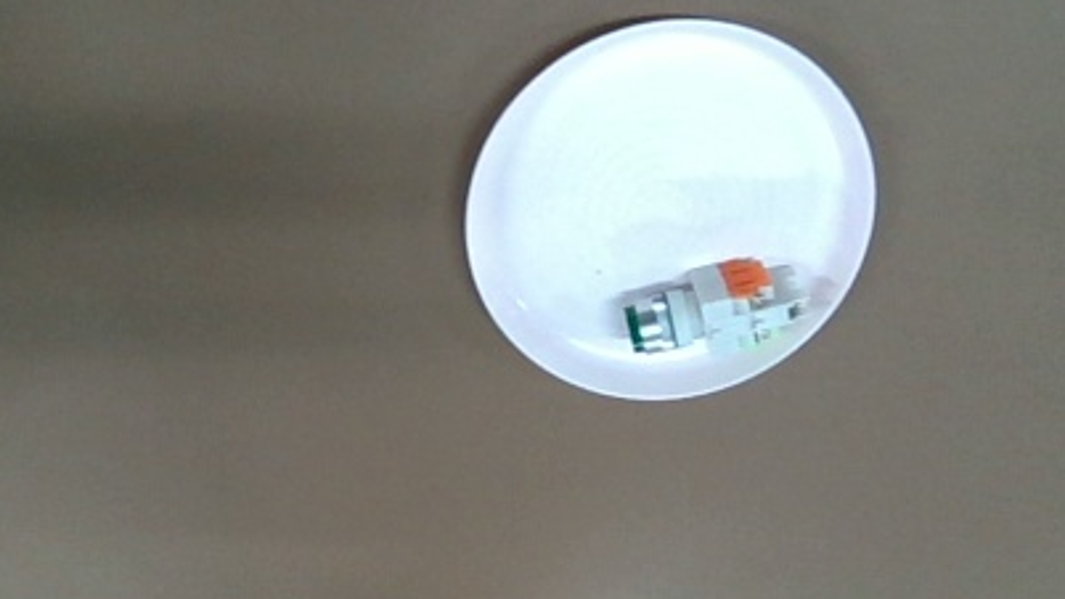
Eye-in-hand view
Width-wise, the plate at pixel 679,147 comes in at 7.3 inches.
